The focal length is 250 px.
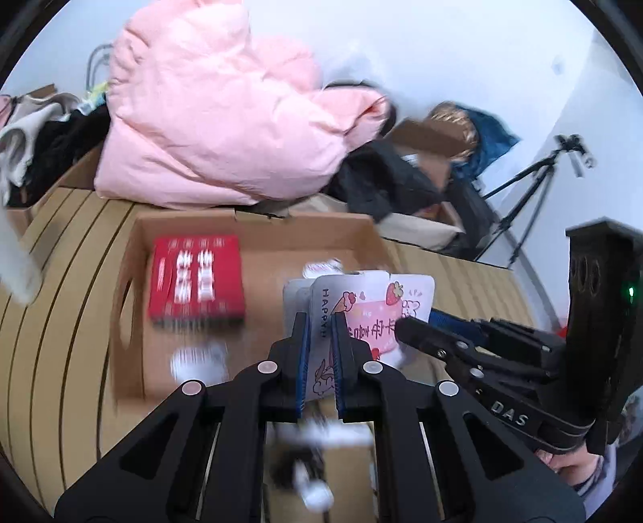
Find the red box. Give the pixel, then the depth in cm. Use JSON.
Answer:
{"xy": [197, 280], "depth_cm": 23.9}

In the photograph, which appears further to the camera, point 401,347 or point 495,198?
point 495,198

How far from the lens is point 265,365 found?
0.082 meters

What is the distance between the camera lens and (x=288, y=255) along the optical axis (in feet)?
1.120

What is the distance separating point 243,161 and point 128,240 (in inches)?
6.66

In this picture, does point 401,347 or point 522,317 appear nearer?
point 401,347

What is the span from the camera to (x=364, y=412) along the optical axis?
6.5cm

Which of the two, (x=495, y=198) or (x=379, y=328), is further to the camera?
(x=495, y=198)

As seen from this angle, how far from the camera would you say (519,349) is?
0.122 metres

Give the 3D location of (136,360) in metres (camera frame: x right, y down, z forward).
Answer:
(-0.181, 0.103, 0.180)

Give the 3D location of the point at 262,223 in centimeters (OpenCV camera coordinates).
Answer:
(-6.9, -3.9, 29.6)

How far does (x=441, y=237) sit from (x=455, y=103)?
578 millimetres

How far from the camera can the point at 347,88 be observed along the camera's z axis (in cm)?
37.6

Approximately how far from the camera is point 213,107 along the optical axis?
0.244 meters

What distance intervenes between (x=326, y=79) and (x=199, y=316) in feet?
2.405

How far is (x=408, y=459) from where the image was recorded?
0.040 metres

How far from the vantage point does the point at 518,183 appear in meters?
0.903

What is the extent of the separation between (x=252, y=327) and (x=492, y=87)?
1.089 m
